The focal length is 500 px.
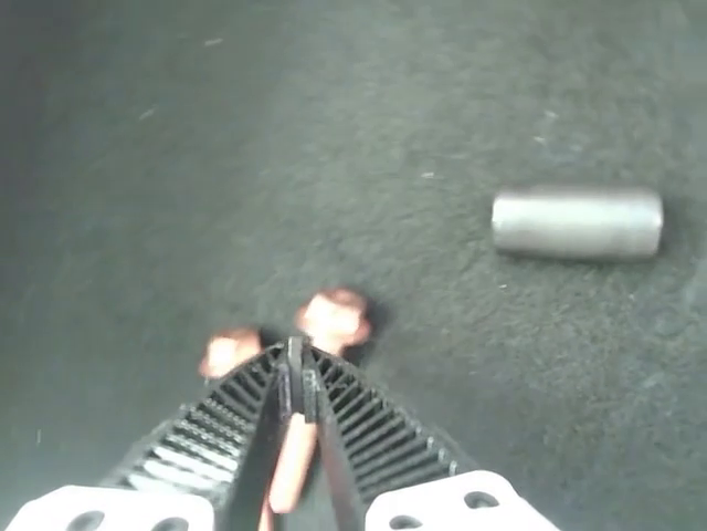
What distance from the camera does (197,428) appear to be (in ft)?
0.303

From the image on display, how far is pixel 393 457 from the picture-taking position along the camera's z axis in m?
0.086

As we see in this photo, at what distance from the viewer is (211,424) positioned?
3.67 inches

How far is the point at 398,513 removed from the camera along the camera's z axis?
0.071 m

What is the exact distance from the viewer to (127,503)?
73 millimetres

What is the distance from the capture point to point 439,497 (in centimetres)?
7.5

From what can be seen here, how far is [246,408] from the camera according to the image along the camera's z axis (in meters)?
0.098

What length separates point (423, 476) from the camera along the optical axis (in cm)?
8.2
